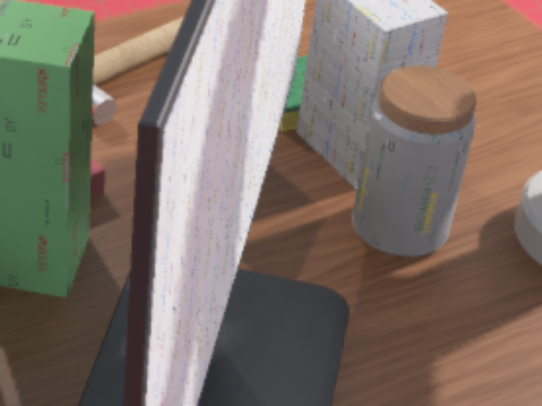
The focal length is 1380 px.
What distance separates the box located at [360, 55] from the camera? Give it in cm. Roughly is fine. Say it as you would aloud.
Answer: One hundred twelve centimetres.
Based on this photo, what's the distance between the surface at [487, 138] and the jar located at [413, 159]? Give it in cm. Roughly is fine. Say it as you would aloud.
Answer: Twenty-two centimetres.
whether the monitor located at [207, 224] is farther from the viewer than the jar located at [413, 159]
True or false?
Answer: False.
